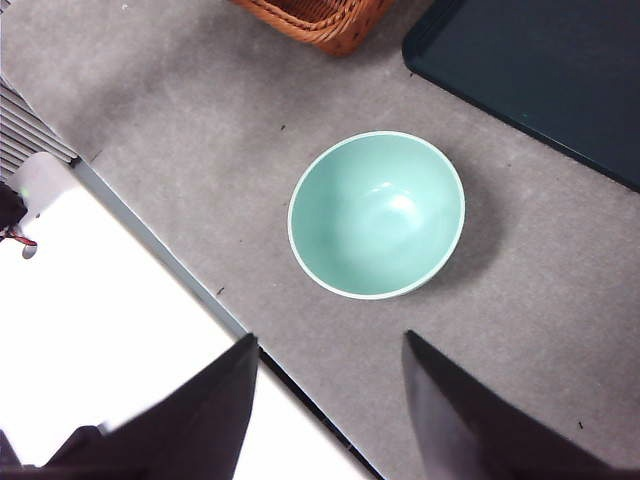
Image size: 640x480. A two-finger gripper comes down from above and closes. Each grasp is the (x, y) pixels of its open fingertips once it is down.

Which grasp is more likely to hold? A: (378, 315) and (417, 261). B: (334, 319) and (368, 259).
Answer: B

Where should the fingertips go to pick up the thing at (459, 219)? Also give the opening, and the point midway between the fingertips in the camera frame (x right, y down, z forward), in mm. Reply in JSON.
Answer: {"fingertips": [[311, 309], [386, 259]], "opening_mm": 64, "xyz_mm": [15, 33, 323]}

